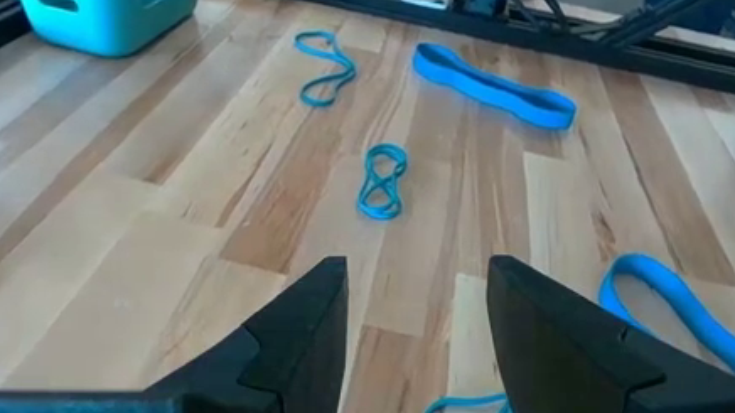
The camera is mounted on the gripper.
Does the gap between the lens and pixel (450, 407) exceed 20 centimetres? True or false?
true
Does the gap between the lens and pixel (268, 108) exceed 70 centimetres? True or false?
false
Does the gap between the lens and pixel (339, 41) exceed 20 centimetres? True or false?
true
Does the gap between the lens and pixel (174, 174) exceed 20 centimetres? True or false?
true
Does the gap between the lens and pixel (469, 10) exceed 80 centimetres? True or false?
false
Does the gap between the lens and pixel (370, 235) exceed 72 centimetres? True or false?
false
